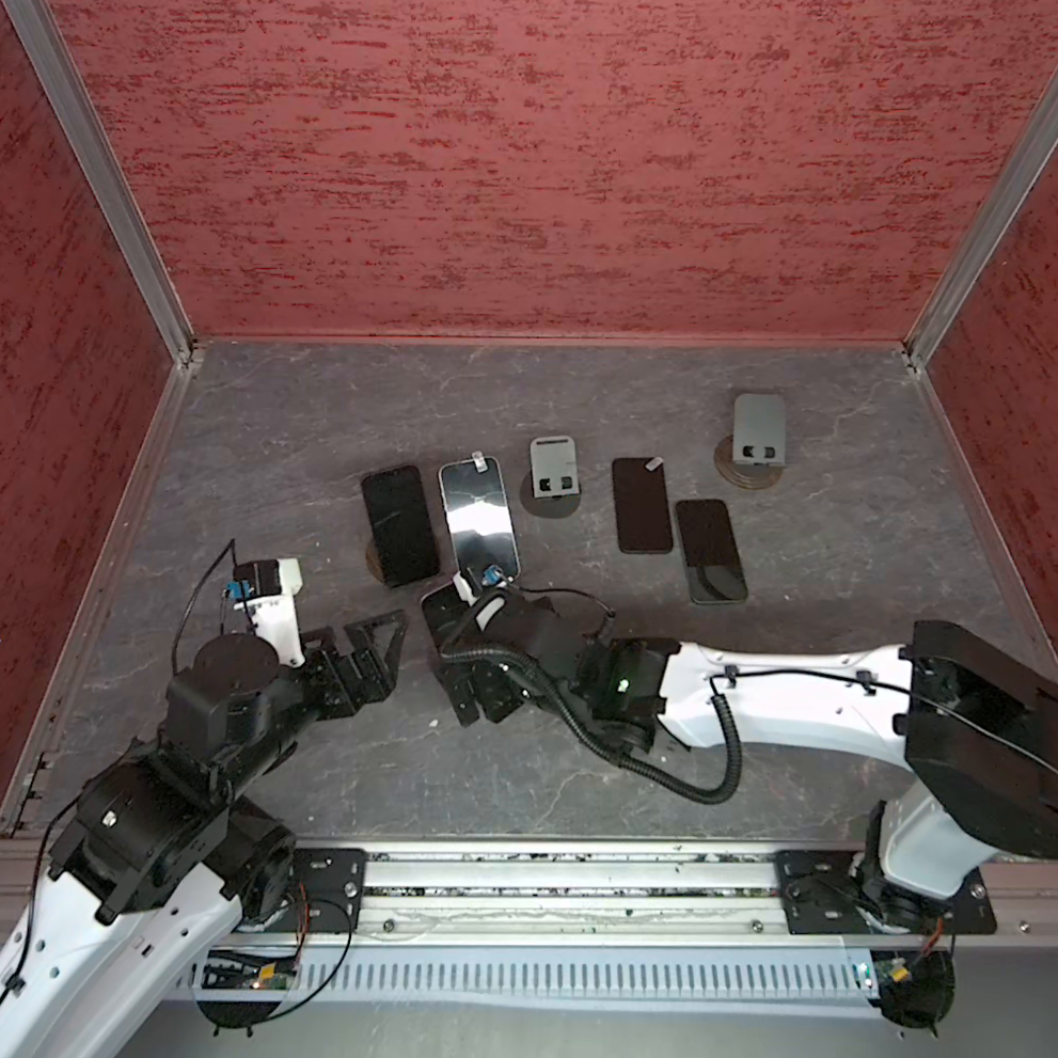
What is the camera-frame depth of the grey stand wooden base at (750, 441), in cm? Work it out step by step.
Opposite edges: (750, 391), (750, 491)
Actual size ≈ 13.9 cm
Apparent size = 491 - 391 = 100 px
Focal length ≈ 770 px
Distance = focal length × actual size / apparent size = 770 × 13.9 / 100 = 107.0 cm
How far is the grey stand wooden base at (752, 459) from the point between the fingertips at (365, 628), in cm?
55.9
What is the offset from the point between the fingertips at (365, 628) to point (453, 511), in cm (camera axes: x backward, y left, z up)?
-16.9, -6.9, 9.0
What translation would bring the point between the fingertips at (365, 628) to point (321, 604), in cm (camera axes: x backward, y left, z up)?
-21.6, 9.7, -3.0
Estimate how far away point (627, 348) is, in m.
1.233
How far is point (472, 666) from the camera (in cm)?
71.7
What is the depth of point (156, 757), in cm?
54.7
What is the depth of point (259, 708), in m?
0.543
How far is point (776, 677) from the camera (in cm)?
52.9
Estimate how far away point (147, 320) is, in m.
1.187
